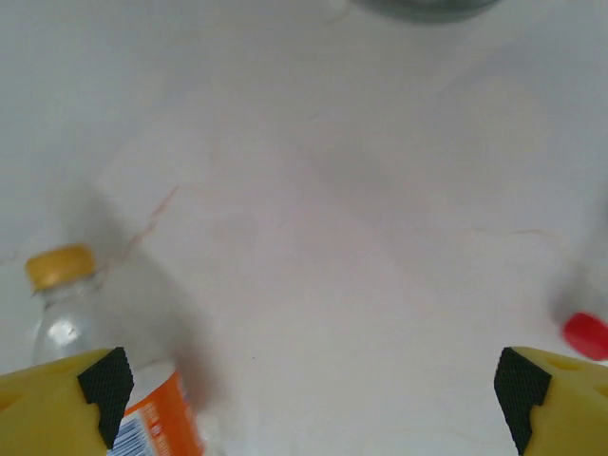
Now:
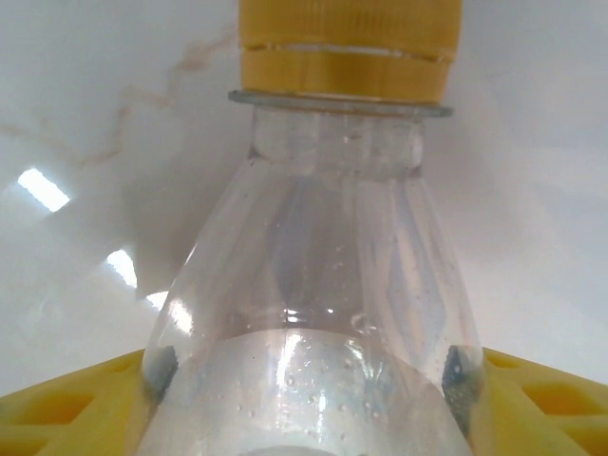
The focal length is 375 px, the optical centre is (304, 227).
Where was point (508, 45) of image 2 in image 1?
[283, 210]
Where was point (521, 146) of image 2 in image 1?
[305, 255]
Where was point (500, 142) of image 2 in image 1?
[292, 254]
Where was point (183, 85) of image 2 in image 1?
[130, 252]
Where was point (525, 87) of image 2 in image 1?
[298, 227]
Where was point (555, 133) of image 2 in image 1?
[323, 245]
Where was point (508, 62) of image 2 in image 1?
[285, 217]
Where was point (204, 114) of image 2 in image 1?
[140, 263]
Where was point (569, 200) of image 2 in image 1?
[345, 278]
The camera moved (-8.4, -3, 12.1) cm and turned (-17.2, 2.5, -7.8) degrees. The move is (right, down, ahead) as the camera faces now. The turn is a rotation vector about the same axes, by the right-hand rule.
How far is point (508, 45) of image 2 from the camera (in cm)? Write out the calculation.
Match in image 1: (283, 210)
Lens distortion: small
Corrected for the turn = (283, 210) rotated by (17.2, -2.5, 7.8) degrees = (275, 88)
Disparity in x = 275 - 508 = -233 px
Pixels from centre = 275 - 304 = -29 px
Depth = (focal length · move right - pixels from centre · move ahead) / disparity = (375 · (-8.4) - (-29) · 12.1) / (-233) = (-3150 - (-350.9)) / (-233) = -2799.1 / (-233) = 12.0 cm
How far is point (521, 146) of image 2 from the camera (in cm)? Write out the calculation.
Match in image 1: (305, 255)
Lens distortion: small
Corrected for the turn = (305, 255) rotated by (17.2, -2.5, 7.8) degrees = (292, 140)
Disparity in x = 292 - 521 = -229 px
Pixels from centre = 292 - 304 = -12 px
Depth = (focal length · move right - pixels from centre · move ahead) / disparity = (375 · (-8.4) - (-12) · 12.1) / (-229) = (-3150 - (-145.2)) / (-229) = -3004.8 / (-229) = 13.1 cm
